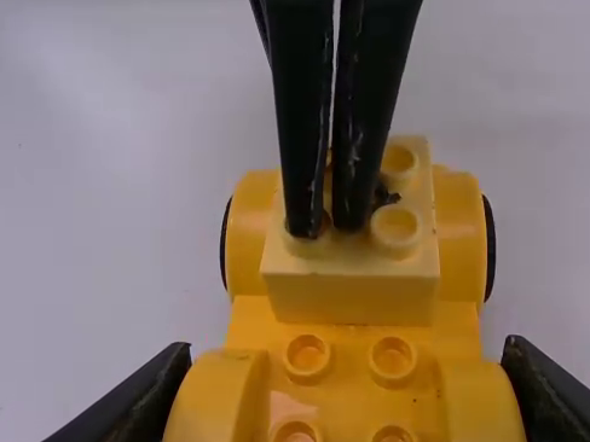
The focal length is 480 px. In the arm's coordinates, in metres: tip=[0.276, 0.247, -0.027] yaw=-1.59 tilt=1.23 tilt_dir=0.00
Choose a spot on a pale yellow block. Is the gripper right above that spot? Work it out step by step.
Pale yellow block: pixel (352, 288)
Where the gripper would land: (348, 367)
Gap right in the image ≈ 0.002 m
Gap up in the image ≈ 0.006 m
Image right, in the arm's axes = (cos(yaw), sin(yaw)) = (cos(-1.59), sin(-1.59)) = (-0.019, -1.000)
Image up, in the arm's axes = (-sin(yaw), cos(yaw)) = (1.000, -0.019)
Move = gap right × image right + gap up × image up = 0.002 × (-0.019, -1.000) + 0.006 × (1.000, -0.019) = (0.006, -0.002) m
New position = tip + move = (0.276, 0.247) + (0.006, -0.002) = (0.282, 0.245) m
Length of the move = √(0.006² + (-0.002)²) = 0.006 m
Lined up (within 0.02 m)? 0.006 < 0.02, so yes
